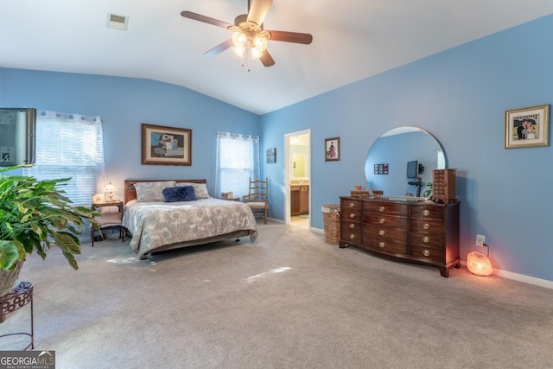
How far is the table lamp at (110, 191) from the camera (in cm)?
456.6
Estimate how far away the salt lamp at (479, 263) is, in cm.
286.9
